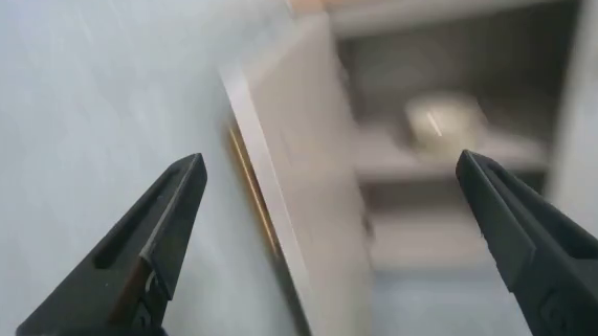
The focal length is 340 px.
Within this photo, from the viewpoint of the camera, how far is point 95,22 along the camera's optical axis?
0.697 feet

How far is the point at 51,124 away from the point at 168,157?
87mm

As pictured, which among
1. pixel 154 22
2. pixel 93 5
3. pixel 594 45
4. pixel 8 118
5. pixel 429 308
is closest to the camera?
pixel 8 118

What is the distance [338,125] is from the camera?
2.001 feet

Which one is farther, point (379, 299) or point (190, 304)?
point (379, 299)

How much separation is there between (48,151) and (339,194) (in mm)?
436

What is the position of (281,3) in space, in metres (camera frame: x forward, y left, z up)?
(0.525, 0.027, 0.248)

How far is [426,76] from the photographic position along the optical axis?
2.352 ft

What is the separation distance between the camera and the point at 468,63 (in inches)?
26.38

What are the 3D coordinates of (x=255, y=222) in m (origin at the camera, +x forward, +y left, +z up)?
(0.375, 0.048, -0.060)

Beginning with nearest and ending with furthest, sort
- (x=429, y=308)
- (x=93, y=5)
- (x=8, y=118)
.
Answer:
1. (x=8, y=118)
2. (x=93, y=5)
3. (x=429, y=308)

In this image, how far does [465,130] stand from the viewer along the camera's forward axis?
0.67m

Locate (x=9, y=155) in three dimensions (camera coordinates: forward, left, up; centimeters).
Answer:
(16.4, 13.6, 0.6)

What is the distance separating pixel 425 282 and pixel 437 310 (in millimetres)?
82

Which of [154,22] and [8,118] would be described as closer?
[8,118]

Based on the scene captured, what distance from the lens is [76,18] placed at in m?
0.20

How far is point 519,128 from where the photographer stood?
0.70 metres

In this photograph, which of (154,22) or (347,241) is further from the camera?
(347,241)

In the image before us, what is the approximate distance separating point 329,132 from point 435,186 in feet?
2.28

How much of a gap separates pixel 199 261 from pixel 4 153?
6.42 inches

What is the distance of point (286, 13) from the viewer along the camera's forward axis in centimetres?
54.3

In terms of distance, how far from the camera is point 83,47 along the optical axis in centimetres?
20.3

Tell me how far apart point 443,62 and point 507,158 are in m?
0.23
